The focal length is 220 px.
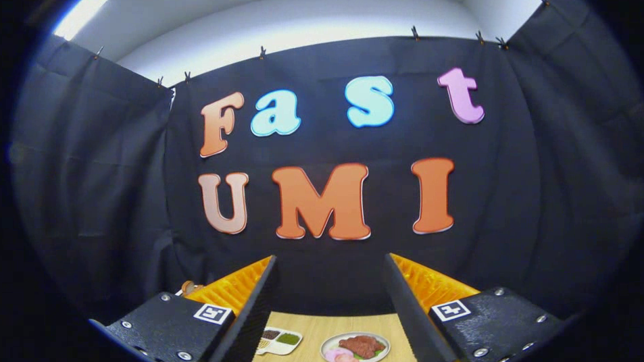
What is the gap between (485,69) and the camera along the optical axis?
66.1 centimetres

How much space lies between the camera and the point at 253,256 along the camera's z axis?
0.84 m

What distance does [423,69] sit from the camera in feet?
2.38

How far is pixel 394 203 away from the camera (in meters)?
0.73

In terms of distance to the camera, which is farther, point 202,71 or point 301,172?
point 202,71

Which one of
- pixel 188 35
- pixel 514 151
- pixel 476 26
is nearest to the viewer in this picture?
pixel 514 151

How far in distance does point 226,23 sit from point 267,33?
501mm

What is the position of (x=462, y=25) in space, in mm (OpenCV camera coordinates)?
(1037, -1308, 974)

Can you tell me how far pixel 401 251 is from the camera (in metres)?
0.71

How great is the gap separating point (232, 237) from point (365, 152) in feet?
2.22

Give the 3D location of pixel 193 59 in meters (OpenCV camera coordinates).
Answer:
(-1.000, -1.034, 1.226)

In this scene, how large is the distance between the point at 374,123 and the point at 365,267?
1.959 ft

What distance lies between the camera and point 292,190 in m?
0.81

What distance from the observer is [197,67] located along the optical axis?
1205mm

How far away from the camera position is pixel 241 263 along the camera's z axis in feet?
2.82

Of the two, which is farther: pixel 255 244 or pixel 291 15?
pixel 291 15

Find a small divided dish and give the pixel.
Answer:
(278,340)

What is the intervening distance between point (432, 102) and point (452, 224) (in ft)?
1.72
